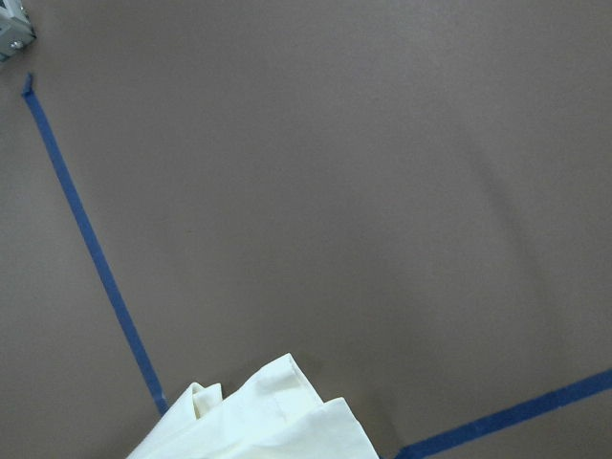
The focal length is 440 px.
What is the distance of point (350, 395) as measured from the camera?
0.910 ft

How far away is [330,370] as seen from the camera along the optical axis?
0.921 ft

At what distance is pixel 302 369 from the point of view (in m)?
0.285

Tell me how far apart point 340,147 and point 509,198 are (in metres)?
0.104

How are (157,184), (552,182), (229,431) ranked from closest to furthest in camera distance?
(552,182), (229,431), (157,184)

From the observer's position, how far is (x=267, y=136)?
292 millimetres

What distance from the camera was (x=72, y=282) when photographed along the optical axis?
330 millimetres

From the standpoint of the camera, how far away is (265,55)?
0.293m

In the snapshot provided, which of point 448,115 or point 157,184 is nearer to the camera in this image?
point 448,115

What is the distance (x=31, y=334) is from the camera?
339 millimetres

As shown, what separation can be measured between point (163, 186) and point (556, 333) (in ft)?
0.868

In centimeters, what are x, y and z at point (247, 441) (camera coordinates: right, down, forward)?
(-3.8, 13.4, 27.8)

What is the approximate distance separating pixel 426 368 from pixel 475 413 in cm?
3.7

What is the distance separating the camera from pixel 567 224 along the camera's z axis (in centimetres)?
24.7

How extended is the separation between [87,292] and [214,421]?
0.444ft

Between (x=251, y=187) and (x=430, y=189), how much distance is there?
0.116 metres

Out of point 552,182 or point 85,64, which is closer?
point 552,182

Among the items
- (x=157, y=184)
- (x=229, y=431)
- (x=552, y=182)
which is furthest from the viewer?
(x=157, y=184)

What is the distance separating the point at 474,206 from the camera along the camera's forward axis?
0.259m

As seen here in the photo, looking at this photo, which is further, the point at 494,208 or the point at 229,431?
the point at 229,431

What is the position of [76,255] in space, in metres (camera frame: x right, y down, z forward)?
(-0.172, 0.021, 0.329)

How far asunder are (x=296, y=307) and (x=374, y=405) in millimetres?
77

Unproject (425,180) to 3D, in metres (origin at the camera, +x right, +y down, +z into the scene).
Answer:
(0.071, -0.029, 0.266)
